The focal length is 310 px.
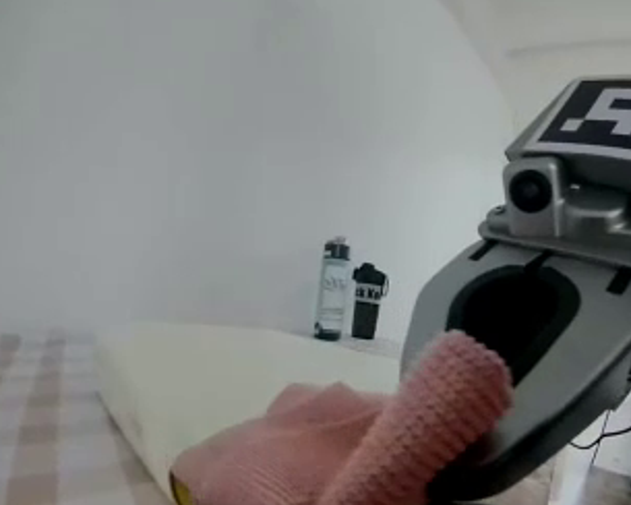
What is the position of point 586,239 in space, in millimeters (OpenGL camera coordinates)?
(118, 14, -114)

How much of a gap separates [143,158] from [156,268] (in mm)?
215

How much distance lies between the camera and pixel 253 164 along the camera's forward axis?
2.456ft

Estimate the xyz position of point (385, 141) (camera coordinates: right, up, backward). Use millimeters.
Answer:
(230, 381, -1070)

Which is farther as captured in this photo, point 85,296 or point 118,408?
point 85,296

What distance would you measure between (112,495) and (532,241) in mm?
262

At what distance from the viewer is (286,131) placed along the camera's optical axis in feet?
2.648

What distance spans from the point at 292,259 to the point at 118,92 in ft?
1.757

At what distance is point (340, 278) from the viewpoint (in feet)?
2.827

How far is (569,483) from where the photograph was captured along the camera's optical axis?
1494 mm

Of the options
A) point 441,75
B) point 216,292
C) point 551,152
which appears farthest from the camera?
point 441,75

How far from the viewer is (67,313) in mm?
487

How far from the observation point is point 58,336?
45.3cm

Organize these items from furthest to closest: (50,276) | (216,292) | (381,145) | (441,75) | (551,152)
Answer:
(441,75), (381,145), (216,292), (50,276), (551,152)

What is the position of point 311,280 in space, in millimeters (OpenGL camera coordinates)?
(-12, -76, -871)

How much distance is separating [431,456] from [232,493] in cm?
5.1

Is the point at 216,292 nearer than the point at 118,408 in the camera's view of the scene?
No

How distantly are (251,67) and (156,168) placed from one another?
33.6 cm

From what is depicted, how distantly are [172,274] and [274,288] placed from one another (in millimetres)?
257

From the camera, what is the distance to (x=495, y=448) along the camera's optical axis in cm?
7.8

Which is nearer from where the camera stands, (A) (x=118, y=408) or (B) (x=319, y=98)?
(A) (x=118, y=408)

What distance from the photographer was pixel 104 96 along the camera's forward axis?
534 mm

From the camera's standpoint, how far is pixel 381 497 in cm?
5.7
